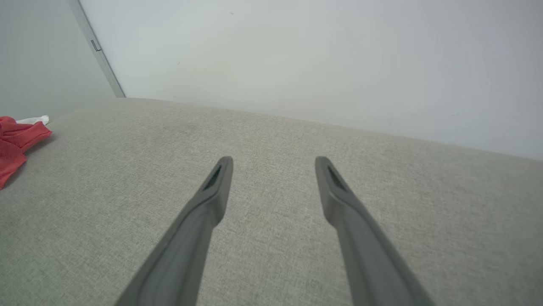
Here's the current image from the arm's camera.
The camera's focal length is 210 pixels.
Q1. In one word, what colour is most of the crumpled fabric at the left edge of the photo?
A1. Red

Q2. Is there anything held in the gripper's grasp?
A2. No, nothing is held.

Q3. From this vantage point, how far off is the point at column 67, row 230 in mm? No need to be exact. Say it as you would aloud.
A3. one hundred ninety-eight millimetres

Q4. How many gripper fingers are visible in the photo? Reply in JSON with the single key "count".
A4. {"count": 2}

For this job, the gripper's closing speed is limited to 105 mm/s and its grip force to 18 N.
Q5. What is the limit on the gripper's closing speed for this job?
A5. The closing speed is limited to 105 mm/s.

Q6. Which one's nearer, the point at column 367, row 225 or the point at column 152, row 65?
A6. the point at column 367, row 225

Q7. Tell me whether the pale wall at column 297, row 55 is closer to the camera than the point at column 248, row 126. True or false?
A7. false

